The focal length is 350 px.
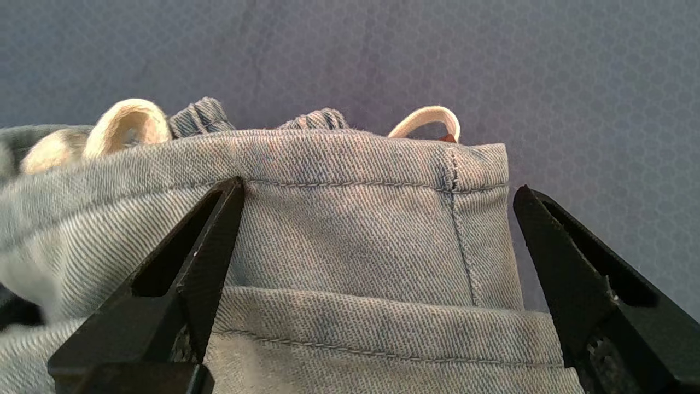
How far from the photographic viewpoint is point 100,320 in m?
0.06

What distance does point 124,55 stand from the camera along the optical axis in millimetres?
187

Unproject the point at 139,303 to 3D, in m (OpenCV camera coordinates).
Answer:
(-0.040, 0.020, 0.066)

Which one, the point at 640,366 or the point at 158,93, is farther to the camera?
the point at 158,93

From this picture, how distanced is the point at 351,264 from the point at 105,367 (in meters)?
0.06

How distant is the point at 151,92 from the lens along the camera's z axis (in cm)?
18.4

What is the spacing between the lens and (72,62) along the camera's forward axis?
0.19 m

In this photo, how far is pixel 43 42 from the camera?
0.639 feet

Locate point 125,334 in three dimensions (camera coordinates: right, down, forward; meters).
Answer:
(-0.039, 0.024, 0.060)

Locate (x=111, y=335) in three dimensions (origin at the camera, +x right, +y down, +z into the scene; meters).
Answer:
(-0.042, 0.024, 0.060)

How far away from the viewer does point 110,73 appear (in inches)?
7.34

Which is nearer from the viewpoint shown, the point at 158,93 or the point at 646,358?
the point at 646,358

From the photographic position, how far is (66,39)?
19.2 cm

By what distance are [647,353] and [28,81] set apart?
0.28 meters

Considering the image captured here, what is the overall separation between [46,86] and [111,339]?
0.20m

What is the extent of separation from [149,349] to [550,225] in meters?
0.09

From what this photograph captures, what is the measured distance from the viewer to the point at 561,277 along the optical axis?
0.08m

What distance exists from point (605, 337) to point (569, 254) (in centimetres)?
1.9

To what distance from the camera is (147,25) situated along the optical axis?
7.42 inches
